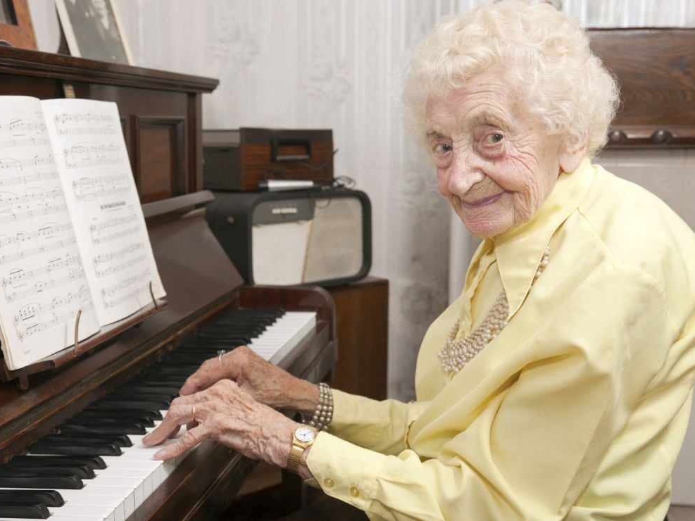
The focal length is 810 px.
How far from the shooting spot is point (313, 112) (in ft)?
11.3

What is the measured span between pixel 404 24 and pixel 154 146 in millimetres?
1591

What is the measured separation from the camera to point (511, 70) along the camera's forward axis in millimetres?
1332

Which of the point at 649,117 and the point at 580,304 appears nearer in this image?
the point at 580,304

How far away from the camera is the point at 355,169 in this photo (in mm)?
3456

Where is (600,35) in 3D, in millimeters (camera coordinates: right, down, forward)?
(761, -677, 2461)

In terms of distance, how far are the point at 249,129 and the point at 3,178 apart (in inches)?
63.5

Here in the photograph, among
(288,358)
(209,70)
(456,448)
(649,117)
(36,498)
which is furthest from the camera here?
(209,70)

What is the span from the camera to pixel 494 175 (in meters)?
1.39

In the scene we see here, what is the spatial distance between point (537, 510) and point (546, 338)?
26cm

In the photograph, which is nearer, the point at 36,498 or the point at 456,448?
the point at 36,498

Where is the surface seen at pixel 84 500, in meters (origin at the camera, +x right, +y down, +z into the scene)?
(-0.36, 0.33, 1.12)

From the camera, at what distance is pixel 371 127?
11.2 feet

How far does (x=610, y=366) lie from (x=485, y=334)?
0.30 m

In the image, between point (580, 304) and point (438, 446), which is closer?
point (580, 304)

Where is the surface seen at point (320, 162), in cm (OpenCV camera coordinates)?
(-10, -37, 308)

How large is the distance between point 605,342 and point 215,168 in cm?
196

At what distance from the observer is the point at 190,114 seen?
2257 mm

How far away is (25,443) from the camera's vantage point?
4.24ft

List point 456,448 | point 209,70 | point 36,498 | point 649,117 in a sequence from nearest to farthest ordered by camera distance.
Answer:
point 36,498 < point 456,448 < point 649,117 < point 209,70

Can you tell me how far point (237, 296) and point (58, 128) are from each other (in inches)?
37.8

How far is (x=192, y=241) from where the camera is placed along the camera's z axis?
2.21m

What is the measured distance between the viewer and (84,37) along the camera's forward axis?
2282mm
